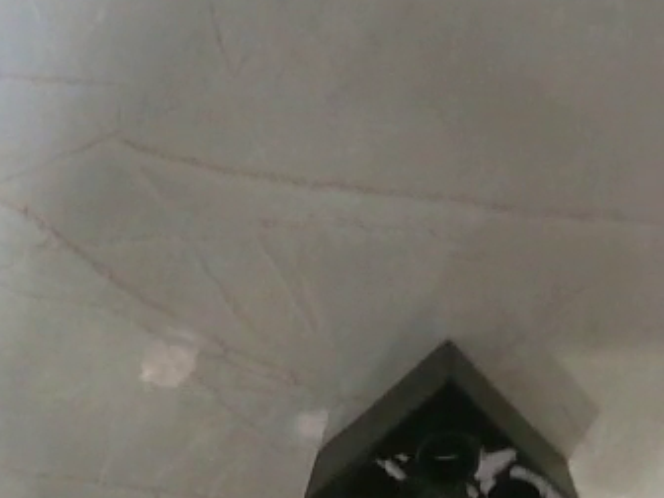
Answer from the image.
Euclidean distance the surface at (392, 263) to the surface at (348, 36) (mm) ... 36
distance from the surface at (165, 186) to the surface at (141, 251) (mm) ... 12
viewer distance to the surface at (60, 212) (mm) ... 135
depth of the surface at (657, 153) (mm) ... 120
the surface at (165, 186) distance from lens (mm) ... 132
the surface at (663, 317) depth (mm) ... 125
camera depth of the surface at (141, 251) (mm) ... 134
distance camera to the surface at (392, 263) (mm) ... 130
